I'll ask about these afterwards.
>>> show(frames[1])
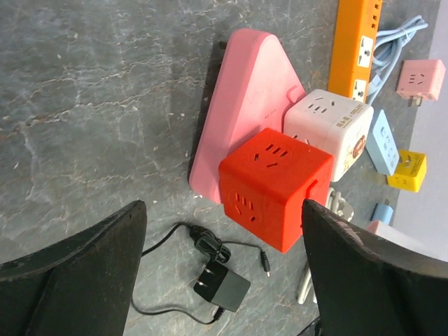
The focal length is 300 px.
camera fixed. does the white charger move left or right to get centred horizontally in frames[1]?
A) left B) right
A
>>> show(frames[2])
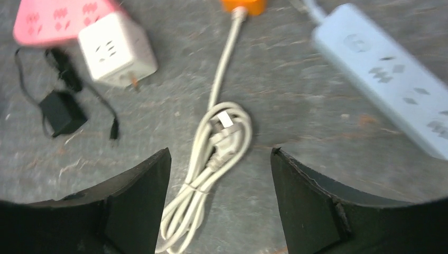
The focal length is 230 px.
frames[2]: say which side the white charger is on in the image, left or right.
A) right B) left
B
